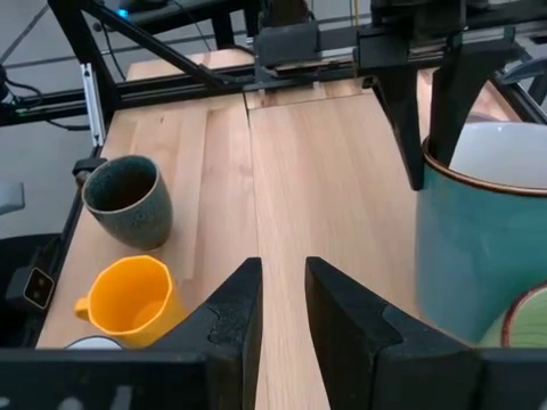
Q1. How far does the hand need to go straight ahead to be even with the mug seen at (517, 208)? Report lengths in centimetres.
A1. 6.6

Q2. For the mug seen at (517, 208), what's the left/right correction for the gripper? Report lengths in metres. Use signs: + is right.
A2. +0.115

